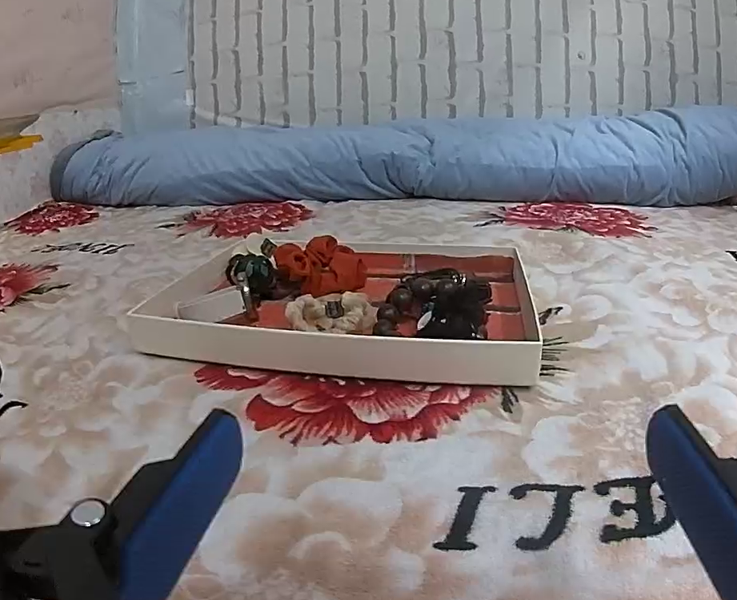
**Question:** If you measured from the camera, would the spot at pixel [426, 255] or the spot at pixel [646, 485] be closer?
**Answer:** The spot at pixel [646, 485]

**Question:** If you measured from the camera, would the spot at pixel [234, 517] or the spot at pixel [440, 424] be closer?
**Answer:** The spot at pixel [234, 517]

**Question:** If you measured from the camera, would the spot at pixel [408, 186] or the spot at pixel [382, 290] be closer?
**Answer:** The spot at pixel [382, 290]

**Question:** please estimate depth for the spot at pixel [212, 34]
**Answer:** ~133.4 centimetres

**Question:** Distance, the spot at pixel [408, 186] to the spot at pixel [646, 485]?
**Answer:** ~80.1 centimetres

